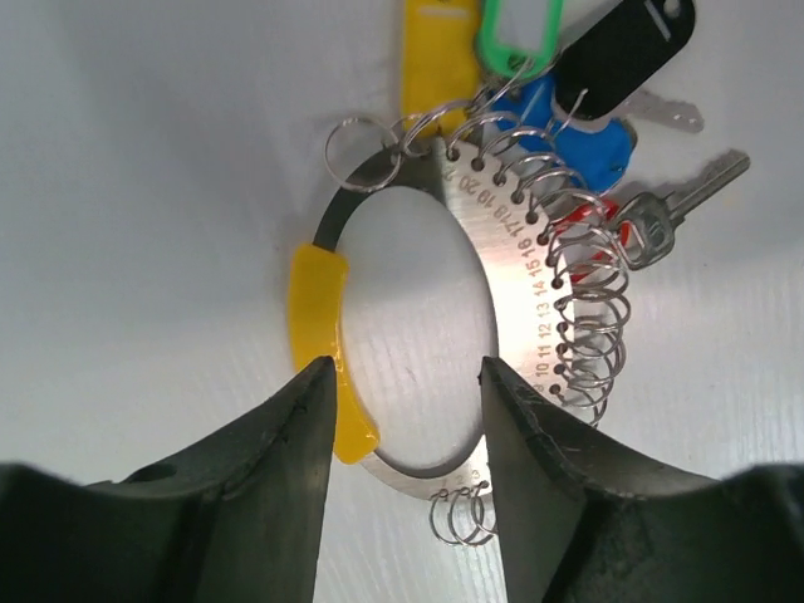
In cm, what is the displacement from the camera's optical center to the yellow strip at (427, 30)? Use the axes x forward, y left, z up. (14.9, -0.3, 7.6)
